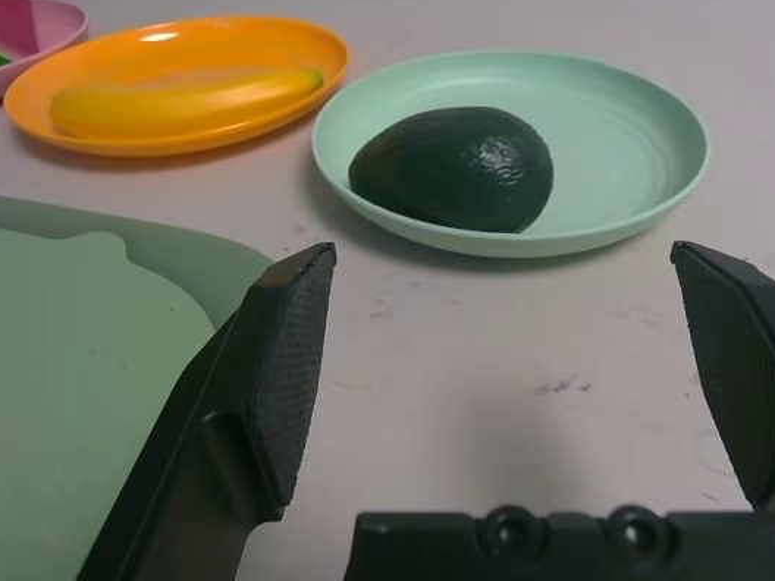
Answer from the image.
Operator: Claim one: the avocado sits left of the banana. Claim two: the avocado sits right of the banana. Which claim is false, the first claim or the second claim?
Robot: the first claim
Operator: When adding a border on one side to centre the banana, which side is left without a border, right or left?
Robot: right
